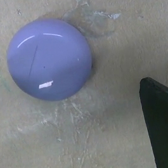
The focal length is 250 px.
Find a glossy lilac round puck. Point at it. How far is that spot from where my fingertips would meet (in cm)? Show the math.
Where the fingertips would meet: at (65, 83), depth ≈ 15.0 cm
Glossy lilac round puck: at (49, 59), depth ≈ 13.5 cm
Forward = object depth - fingertip depth = 13.5 - 15.0 = -1.5 cm
Right of the fingertips ≈ -0.9 cm
Down from the fingertips ≈ -1.5 cm
Total distance = √(forward² + right² + down²) = √((-1.5)² + (-0.9)² + (-1.5)²) = 2.3 cm
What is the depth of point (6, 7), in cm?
15.4
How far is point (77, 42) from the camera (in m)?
0.133
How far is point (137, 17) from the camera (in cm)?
14.1
